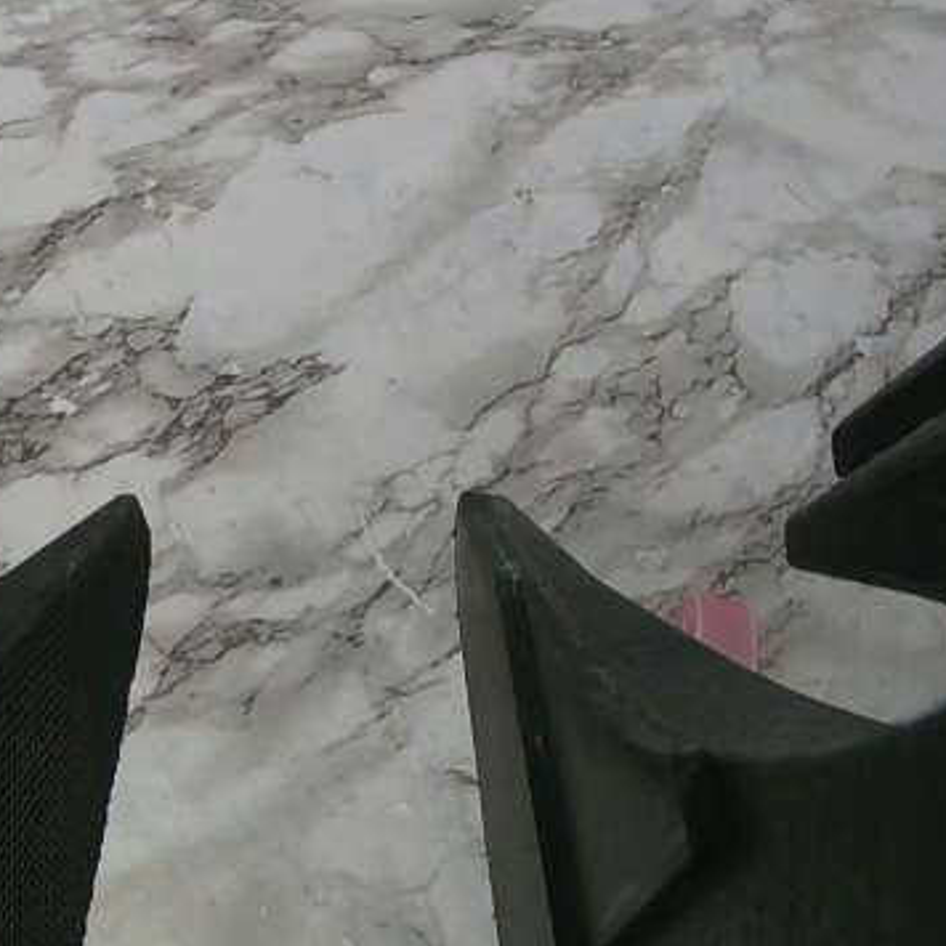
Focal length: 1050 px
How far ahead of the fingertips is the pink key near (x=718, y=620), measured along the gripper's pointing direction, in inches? 2.5 inches
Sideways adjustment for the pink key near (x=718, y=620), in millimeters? Right: 118 millimeters
